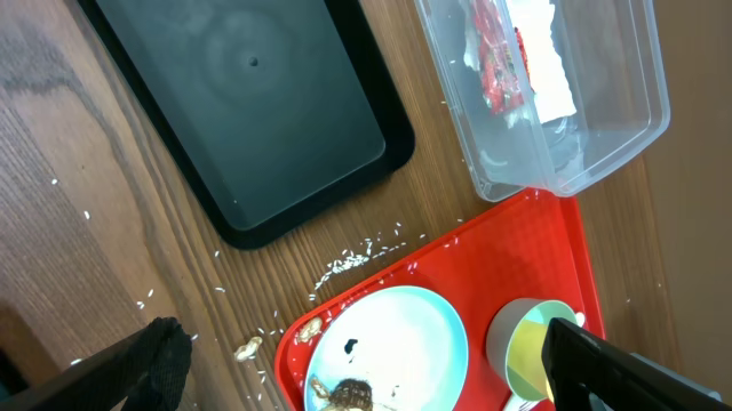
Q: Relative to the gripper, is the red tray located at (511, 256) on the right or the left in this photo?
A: Right.
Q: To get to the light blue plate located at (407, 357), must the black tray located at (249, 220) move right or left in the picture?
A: Right.
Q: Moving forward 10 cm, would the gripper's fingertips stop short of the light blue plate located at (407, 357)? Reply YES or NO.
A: YES.
